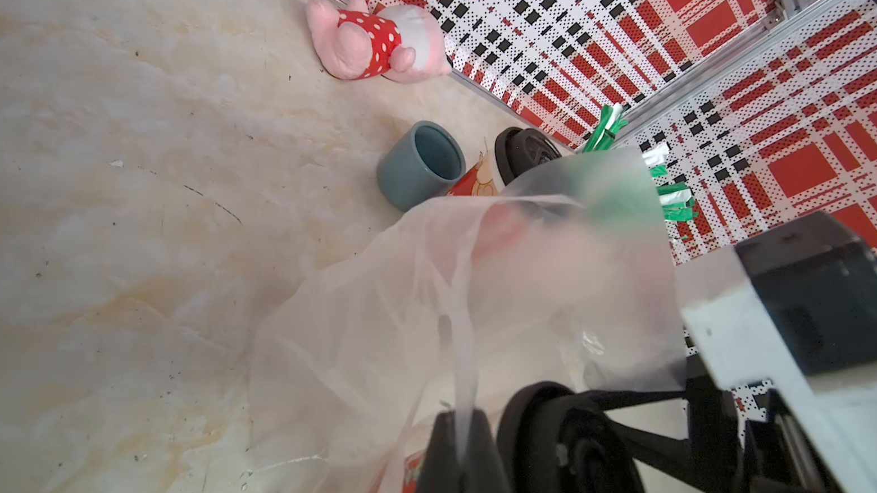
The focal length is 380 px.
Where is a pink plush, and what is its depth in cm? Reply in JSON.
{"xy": [390, 42], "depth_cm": 45.1}
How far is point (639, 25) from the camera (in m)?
0.693
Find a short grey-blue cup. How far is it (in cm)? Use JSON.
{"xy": [420, 169], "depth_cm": 38.1}
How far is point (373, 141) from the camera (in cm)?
45.4
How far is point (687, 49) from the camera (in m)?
0.744
